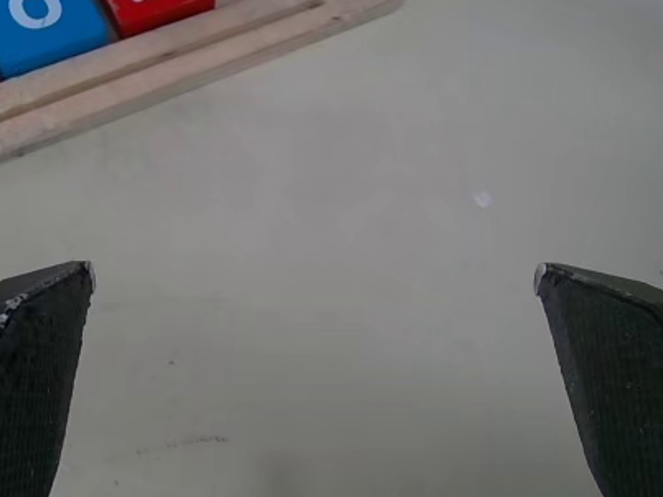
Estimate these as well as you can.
how far between the spot at (238, 347) and the spot at (325, 283)
Measure in mm. Reply in plain English.
Answer: About 27 mm apart.
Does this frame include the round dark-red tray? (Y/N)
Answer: N
Is a wooden tray visible? (Y/N)
Answer: Y
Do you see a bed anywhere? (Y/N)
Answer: N
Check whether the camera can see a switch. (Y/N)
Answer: N
